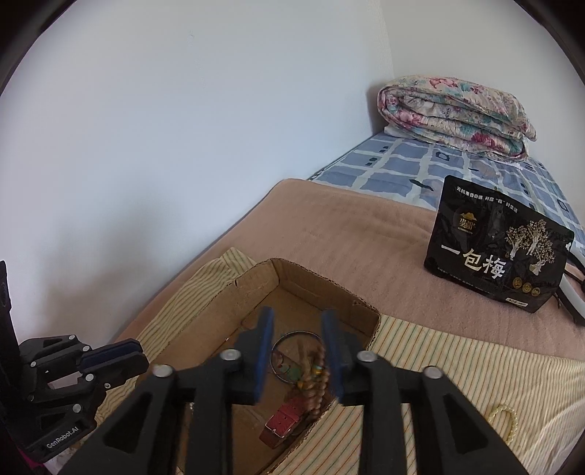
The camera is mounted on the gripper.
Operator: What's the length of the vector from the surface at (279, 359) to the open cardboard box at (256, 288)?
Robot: 0.101 metres
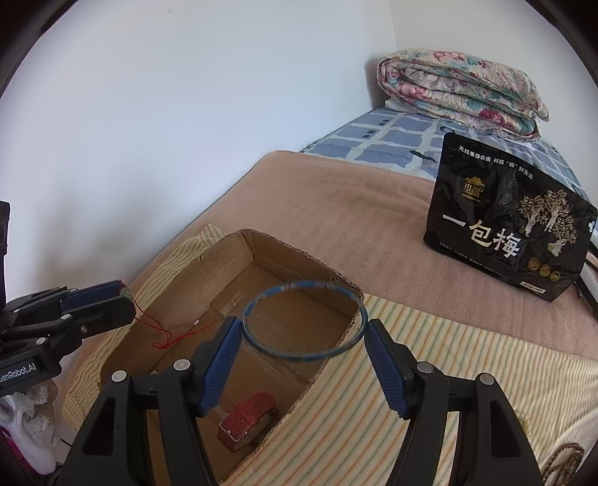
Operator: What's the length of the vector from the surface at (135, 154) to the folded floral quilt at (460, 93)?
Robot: 1.048 metres
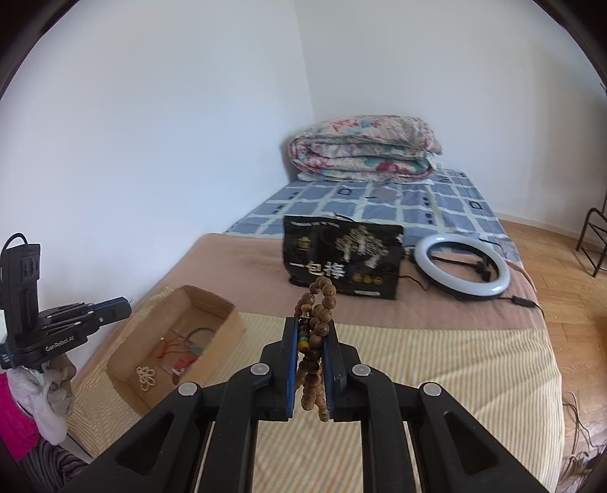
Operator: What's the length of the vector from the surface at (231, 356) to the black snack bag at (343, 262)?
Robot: 0.272 metres
